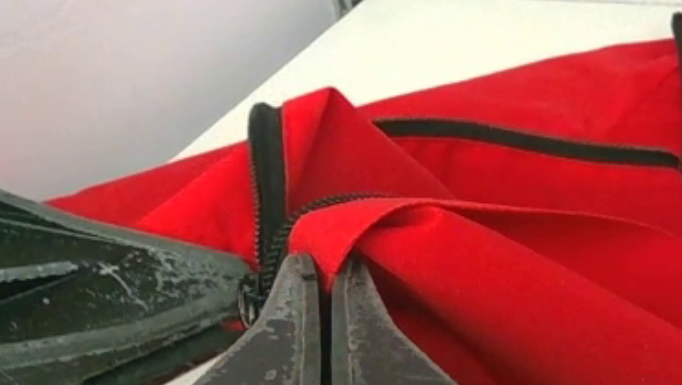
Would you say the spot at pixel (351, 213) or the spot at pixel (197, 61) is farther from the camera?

spot at pixel (197, 61)

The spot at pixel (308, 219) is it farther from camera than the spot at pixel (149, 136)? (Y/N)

N

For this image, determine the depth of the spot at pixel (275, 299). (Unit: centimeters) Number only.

11.9

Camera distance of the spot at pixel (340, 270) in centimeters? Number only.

13.0

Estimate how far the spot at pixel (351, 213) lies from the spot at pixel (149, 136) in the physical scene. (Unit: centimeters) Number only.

61.6

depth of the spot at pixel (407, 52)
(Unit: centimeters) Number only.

71.6

